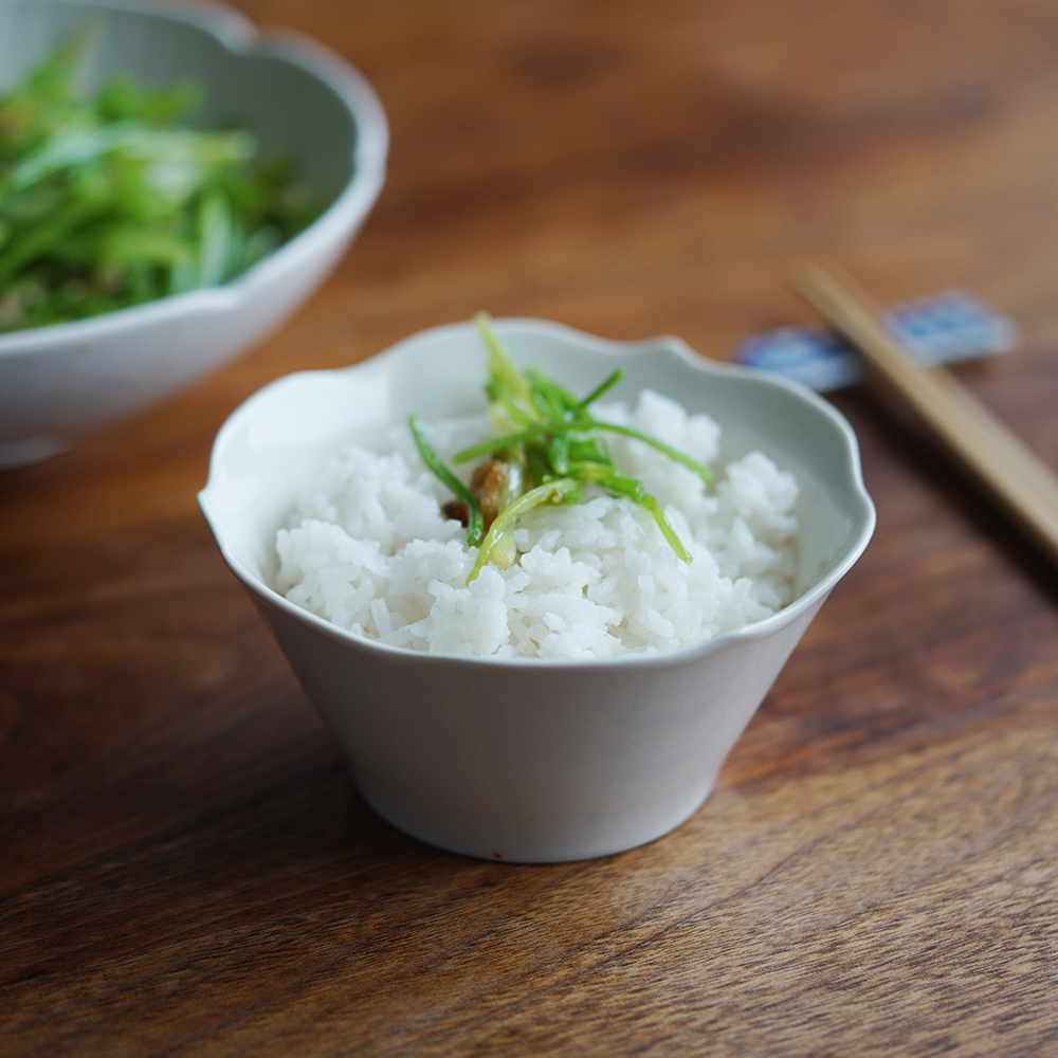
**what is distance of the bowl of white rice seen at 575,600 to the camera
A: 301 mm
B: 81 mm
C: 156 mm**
A

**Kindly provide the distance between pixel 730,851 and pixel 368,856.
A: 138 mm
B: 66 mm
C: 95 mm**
B

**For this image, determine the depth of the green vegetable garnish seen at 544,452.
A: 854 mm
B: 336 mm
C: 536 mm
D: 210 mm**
B

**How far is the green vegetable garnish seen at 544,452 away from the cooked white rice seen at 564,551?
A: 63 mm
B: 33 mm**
B

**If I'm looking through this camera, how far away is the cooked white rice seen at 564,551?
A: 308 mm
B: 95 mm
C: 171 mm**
A

